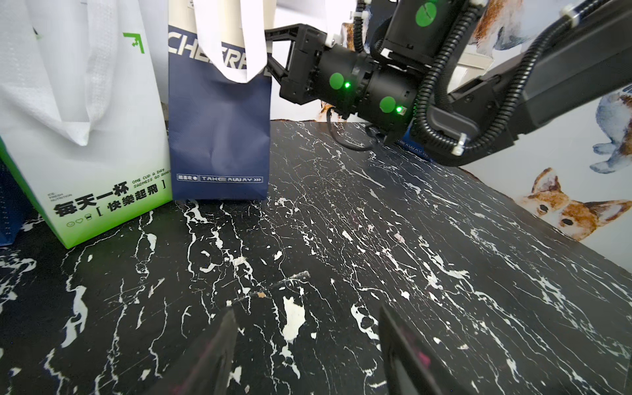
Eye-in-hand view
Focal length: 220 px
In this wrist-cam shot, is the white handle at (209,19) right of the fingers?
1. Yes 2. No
2

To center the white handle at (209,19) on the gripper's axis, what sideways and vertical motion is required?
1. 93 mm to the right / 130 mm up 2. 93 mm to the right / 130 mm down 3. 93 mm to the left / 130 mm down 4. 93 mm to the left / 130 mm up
4

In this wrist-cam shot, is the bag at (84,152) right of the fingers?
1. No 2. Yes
1

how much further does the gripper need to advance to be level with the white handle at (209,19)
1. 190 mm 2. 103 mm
1

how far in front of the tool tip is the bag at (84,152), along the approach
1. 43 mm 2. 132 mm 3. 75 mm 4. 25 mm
2

